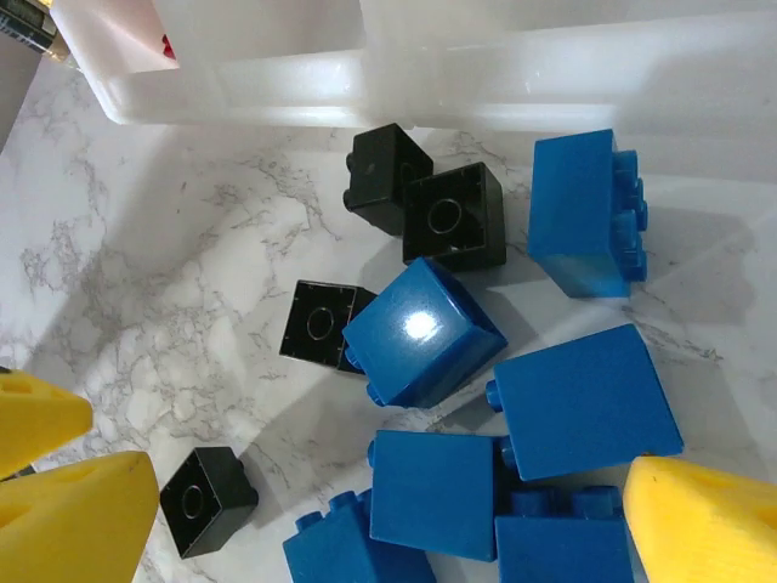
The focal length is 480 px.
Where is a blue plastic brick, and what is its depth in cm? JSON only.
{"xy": [589, 209], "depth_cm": 11.5}
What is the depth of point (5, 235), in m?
0.445
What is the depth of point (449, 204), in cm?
16.6
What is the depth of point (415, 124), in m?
0.175
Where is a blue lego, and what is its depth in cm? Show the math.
Position in the image: (584, 403)
Endpoints: (509, 431), (660, 386)
Apparent span = sqrt((660 - 509)^2 + (431 - 386)^2) = 158 px
True span: about 3.8 cm
Distance = focal length * true span / apparent span = 480 * 3.8 / 158 = 11.5 cm
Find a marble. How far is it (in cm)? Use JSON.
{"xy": [158, 243], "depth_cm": 30.1}
